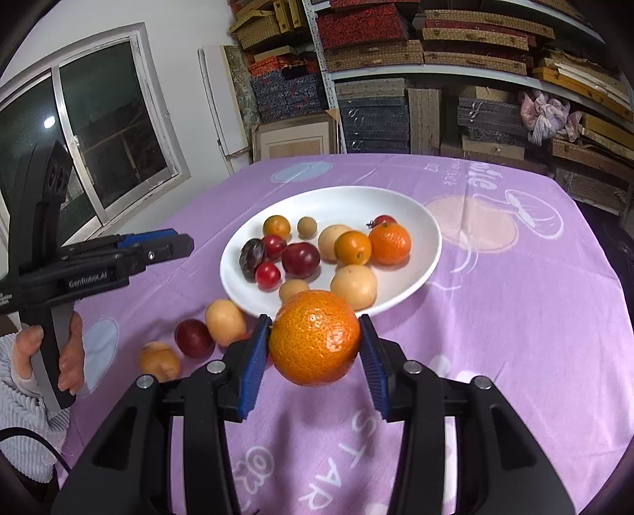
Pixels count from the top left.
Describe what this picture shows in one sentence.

A black gripper holds an orange above a table with a purple cloth, where a white plate of assorted fruit sits, while a person at the left holds another gripper and shelves of boxes stand behind.

Estimate depth: the purple worktop at <514, 317>. (Unit: millimeters)

Along the camera's viewing axis, the purple worktop at <514, 317> is 172 millimeters out.

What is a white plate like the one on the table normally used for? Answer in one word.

Serving

Next, the distance between point <204, 88> and the purple worktop at <514, 317>. (Unit: millimeters)

Point <204, 88> and the purple worktop at <514, 317> sit about 1746 millimeters from each other.

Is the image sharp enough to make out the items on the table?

Yes, the items on the table are bright and clear.

